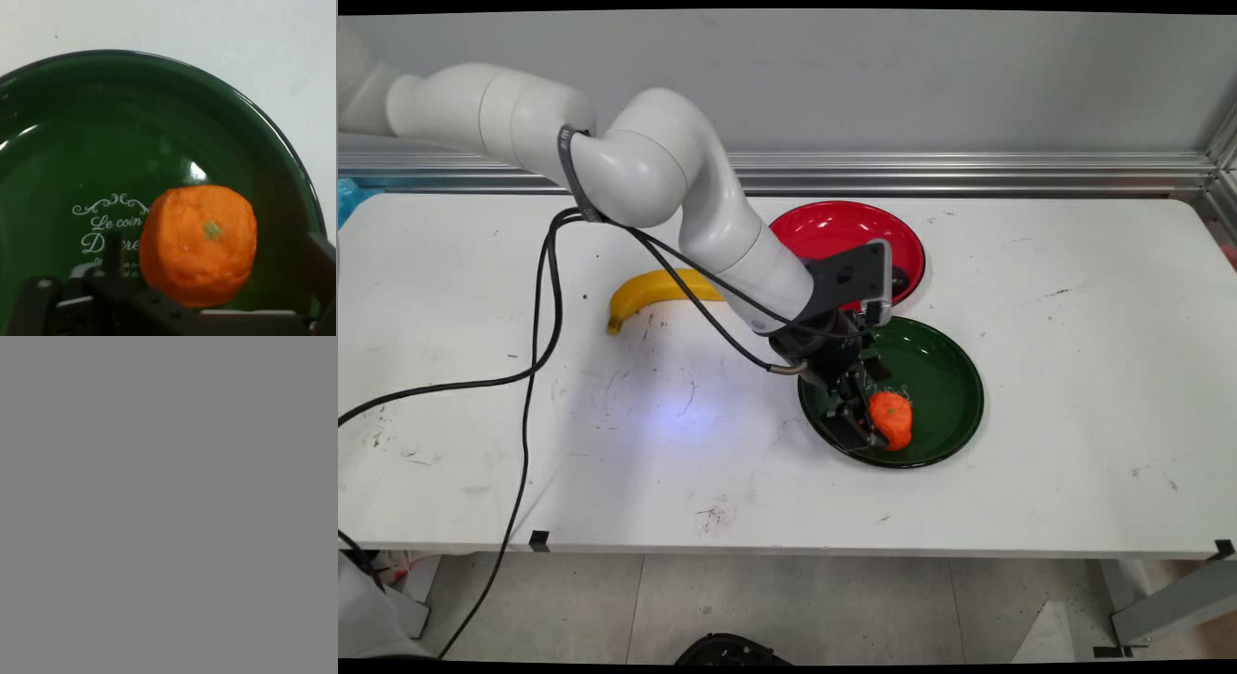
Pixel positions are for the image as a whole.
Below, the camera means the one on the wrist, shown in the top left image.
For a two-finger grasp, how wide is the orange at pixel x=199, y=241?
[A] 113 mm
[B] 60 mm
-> B
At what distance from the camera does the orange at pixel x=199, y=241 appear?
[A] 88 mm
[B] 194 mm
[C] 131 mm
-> B
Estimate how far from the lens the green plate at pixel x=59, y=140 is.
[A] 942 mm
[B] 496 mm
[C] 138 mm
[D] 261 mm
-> D
